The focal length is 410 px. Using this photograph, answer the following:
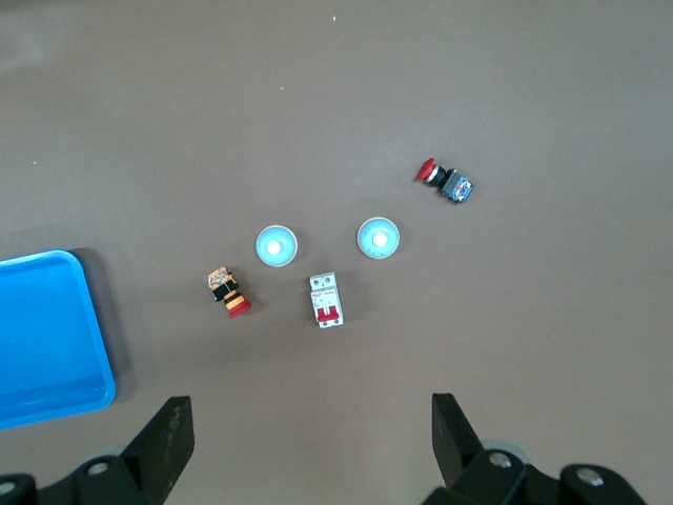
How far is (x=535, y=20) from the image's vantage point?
59.4cm

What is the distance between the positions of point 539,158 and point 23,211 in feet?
2.663

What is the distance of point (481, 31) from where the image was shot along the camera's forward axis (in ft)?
1.960

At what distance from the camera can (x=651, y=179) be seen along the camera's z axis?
0.616 metres

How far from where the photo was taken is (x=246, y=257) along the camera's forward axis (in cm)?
64.3

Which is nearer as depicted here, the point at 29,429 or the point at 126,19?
the point at 126,19

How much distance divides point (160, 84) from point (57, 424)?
58.7 centimetres

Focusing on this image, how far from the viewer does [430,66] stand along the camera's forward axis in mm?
605

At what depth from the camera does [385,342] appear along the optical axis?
655 mm

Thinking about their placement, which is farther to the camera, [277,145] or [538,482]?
[277,145]

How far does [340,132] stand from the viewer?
0.619m

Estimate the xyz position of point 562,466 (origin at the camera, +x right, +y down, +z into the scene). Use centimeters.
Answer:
(37.4, 35.6, 67.5)

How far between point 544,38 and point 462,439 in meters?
0.665

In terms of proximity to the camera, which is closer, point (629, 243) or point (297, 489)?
point (629, 243)

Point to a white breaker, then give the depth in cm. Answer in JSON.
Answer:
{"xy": [326, 300], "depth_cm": 58.6}

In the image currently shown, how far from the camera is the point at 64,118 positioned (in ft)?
2.045

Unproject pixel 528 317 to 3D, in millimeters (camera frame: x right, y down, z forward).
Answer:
(302, 101, 646)

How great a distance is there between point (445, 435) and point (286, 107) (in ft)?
1.877
